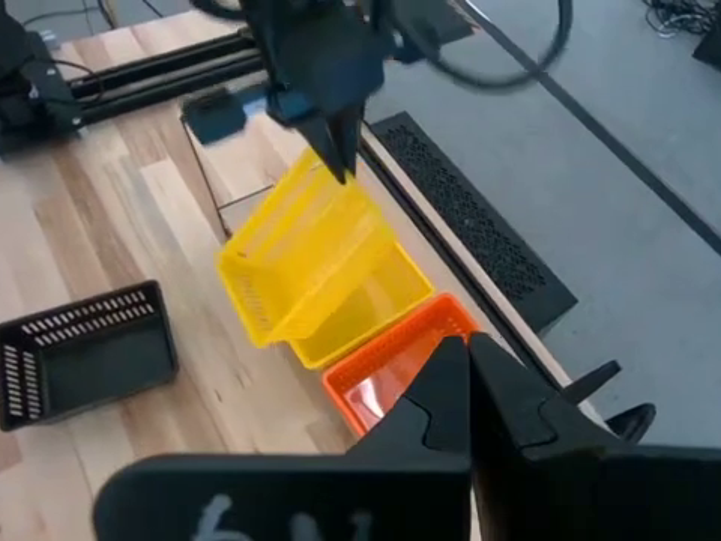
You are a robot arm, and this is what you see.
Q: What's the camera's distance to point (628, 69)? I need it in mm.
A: about 2214 millimetres
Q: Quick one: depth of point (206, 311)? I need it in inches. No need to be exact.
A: about 23 inches
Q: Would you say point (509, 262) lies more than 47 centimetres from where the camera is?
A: yep
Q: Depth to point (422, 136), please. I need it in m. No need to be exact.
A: about 1.12 metres
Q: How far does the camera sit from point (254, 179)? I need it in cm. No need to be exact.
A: about 69 centimetres
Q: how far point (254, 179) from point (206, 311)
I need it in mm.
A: about 203 millimetres
